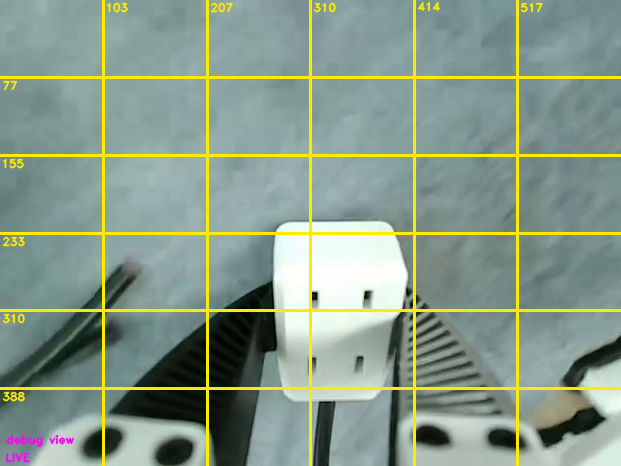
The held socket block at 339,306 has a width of 1.2 inches.
